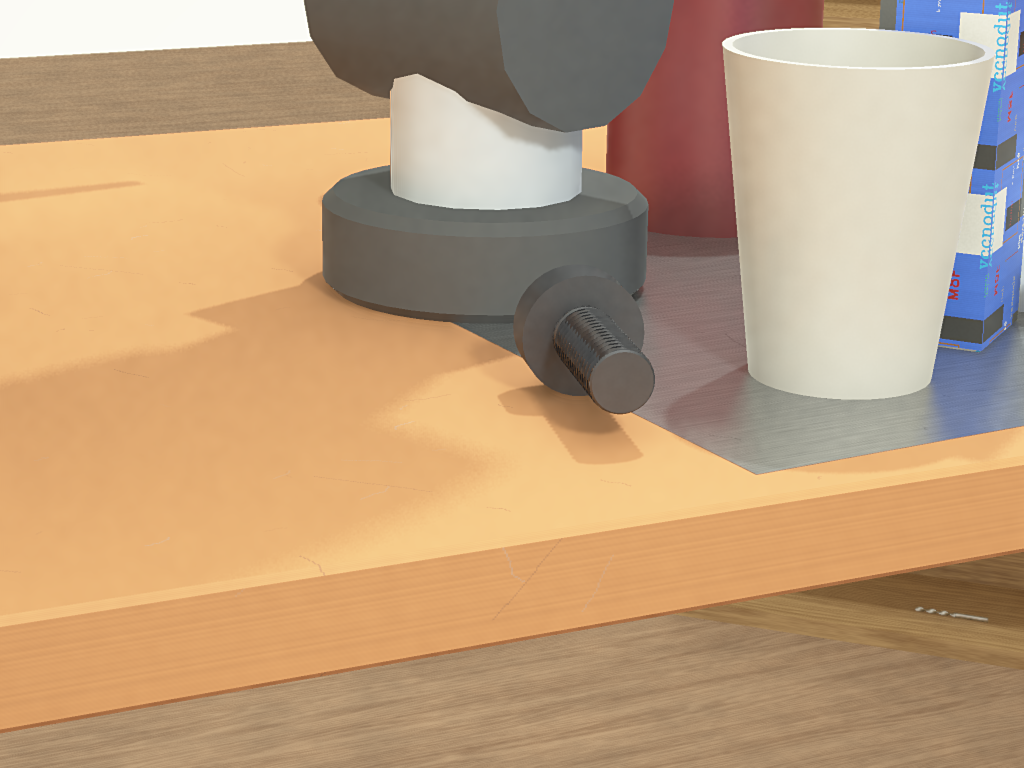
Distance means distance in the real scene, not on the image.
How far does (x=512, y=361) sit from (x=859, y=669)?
4.518 ft

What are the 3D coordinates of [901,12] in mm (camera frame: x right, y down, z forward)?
(125, -119, 755)

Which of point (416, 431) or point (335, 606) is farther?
point (416, 431)

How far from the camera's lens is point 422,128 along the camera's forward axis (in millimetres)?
807

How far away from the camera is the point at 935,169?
2.286 ft

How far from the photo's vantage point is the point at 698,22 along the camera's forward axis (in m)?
0.90

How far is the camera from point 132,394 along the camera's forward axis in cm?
71.5

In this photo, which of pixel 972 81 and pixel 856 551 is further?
pixel 972 81

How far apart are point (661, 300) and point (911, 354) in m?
0.13

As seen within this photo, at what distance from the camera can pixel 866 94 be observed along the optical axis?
2.236 ft

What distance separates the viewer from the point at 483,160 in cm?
80.3

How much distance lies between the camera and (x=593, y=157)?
107.7cm

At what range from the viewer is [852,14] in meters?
2.00

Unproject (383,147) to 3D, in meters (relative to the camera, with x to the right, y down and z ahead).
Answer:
(-0.060, -0.110, 1.092)

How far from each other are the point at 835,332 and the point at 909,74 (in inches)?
3.24

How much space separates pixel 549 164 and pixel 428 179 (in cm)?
4.2

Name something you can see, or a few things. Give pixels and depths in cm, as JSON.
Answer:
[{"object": "bolt", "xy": [585, 338], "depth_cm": 68.6}]

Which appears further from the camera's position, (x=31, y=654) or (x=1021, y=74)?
(x=1021, y=74)
